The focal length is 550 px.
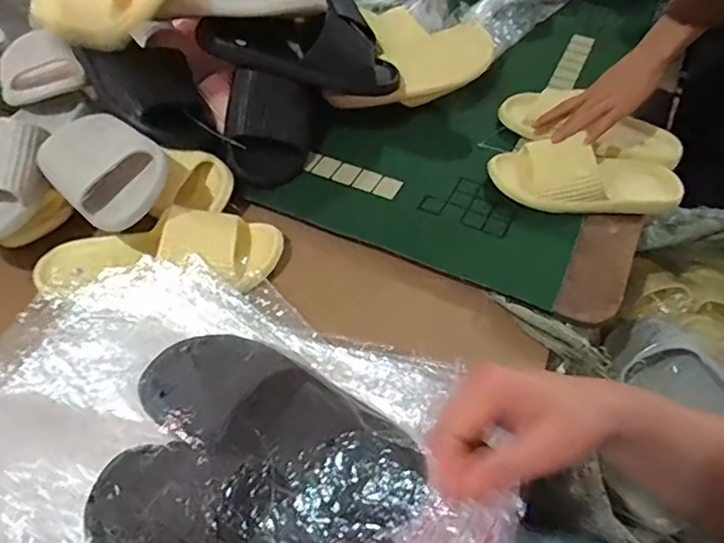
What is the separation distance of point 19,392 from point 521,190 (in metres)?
0.587

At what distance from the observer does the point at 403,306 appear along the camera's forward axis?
0.650m

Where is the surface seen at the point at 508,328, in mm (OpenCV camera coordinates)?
(160, 62, 598)

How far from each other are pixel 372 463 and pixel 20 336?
0.404m

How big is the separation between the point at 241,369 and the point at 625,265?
0.458 meters

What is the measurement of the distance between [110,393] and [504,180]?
1.697 feet

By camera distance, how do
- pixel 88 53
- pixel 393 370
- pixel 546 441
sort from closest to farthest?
pixel 546 441
pixel 393 370
pixel 88 53

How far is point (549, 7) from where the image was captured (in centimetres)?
100.9

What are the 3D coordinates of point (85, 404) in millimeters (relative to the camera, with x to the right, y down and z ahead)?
(-251, 121, 518)

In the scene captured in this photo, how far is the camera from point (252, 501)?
392mm

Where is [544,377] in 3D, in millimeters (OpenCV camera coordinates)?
(113, 65, 338)

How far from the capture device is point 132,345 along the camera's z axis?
55.3 cm

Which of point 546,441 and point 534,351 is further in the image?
point 534,351

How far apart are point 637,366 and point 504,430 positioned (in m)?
0.492

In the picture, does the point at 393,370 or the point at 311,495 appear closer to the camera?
the point at 311,495

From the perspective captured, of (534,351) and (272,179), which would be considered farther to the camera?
(272,179)

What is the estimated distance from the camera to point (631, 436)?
0.343 m

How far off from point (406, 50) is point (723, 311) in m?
0.635

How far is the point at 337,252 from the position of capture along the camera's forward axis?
26.80 inches

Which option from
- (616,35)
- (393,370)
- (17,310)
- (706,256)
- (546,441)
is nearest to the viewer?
(546,441)

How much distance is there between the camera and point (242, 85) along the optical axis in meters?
0.722

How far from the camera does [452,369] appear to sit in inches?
22.22

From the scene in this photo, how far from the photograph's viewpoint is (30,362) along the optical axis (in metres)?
0.538
